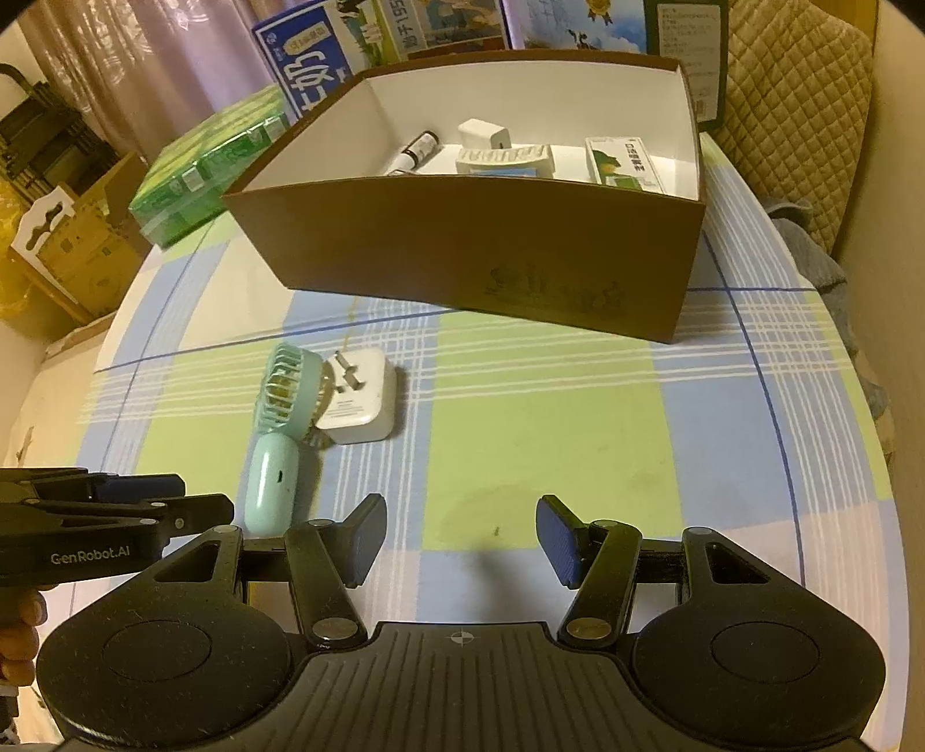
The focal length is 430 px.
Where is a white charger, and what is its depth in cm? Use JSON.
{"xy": [358, 413], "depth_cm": 26.2}
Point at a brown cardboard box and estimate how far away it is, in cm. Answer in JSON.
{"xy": [563, 251], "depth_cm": 23.0}
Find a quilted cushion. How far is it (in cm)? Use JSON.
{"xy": [785, 150], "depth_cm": 46.5}
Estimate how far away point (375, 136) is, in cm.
43.4
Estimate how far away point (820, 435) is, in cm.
20.6
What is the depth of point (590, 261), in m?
0.23
